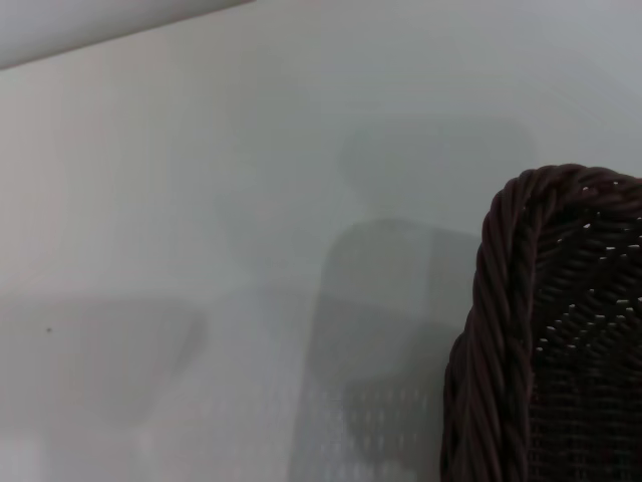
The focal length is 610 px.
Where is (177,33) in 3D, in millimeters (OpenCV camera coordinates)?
(-73, -112, 328)

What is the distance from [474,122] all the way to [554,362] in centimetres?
12.5

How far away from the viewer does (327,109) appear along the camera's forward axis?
31.4cm

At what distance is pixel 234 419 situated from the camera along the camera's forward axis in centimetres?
23.9

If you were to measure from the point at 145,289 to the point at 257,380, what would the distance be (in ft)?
0.207

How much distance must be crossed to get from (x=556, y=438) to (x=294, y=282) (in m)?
0.120

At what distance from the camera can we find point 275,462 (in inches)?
9.17

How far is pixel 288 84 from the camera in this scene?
31.9cm

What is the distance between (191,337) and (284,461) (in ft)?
0.205

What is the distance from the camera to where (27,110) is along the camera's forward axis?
0.301 m

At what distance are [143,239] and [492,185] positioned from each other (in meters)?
0.162

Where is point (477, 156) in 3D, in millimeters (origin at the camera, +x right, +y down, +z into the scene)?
(79, -42, 296)

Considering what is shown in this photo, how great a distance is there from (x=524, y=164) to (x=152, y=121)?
180 mm

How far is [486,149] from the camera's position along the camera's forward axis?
0.978 ft

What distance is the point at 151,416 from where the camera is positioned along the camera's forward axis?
0.239 metres

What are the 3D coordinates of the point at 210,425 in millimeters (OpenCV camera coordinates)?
(-40, 70, 238)

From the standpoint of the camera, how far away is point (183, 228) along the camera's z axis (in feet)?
0.912

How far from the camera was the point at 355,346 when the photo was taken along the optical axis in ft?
0.834
